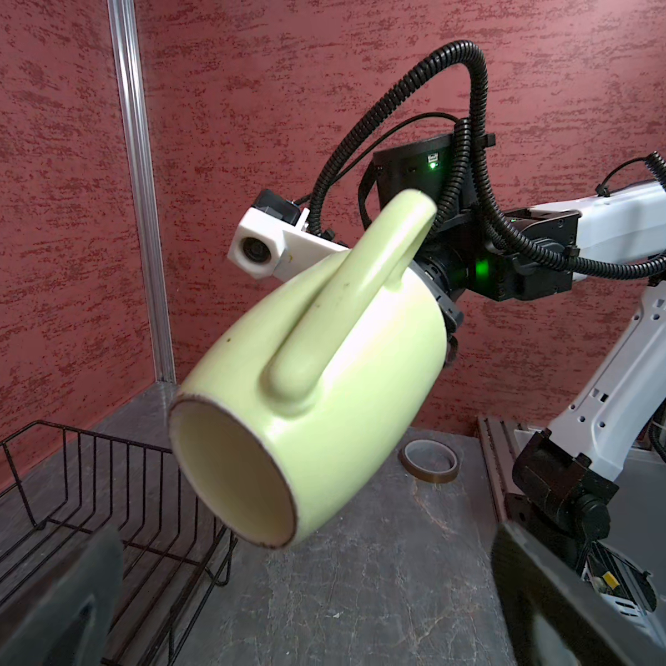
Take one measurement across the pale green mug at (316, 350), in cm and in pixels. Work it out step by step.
True size ≈ 6.9 cm
Edge pixels: (264, 298), (401, 435)
Size in the image = √((401 - 264)² + (435 - 298)²) = 194 px
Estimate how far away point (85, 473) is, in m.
0.599
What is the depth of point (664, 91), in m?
0.540
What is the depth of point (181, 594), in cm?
41.7
